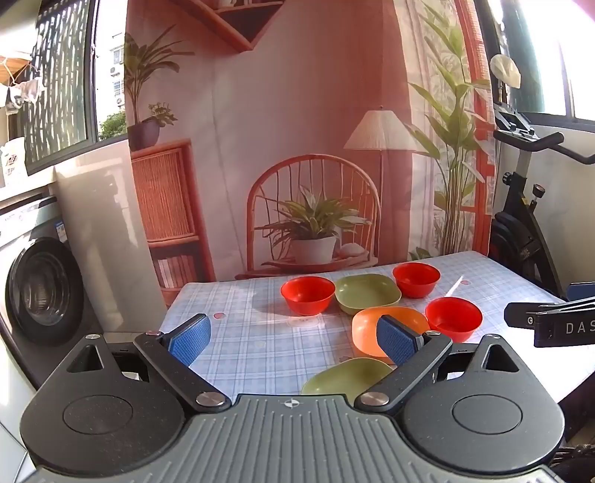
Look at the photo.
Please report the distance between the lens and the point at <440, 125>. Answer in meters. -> 0.746m.
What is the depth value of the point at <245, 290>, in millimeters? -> 718mm.
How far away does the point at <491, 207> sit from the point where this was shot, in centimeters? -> 86.4cm.
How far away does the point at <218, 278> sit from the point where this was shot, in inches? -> 34.3in.
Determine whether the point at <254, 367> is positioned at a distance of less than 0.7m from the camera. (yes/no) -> Yes.
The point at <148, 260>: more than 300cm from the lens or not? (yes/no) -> No.
